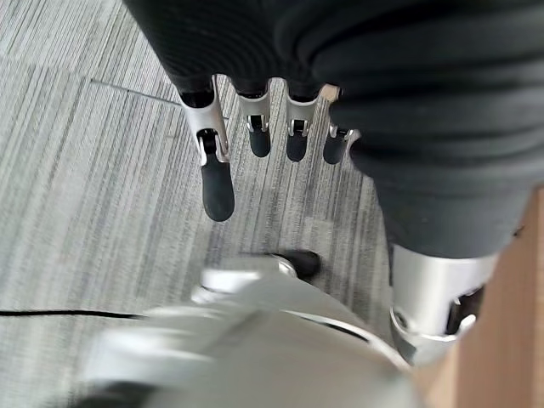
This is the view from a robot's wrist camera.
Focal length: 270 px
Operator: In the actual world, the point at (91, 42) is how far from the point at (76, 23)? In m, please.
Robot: It comes to 0.06 m.
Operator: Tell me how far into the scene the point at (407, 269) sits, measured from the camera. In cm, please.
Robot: That's 7 cm.
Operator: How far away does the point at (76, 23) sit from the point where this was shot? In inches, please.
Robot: Looks like 24 in.
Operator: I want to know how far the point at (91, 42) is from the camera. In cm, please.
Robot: Roughly 60 cm.
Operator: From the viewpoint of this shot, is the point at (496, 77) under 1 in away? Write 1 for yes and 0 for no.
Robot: 0
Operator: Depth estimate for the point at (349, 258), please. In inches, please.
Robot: Estimated at 25 in.
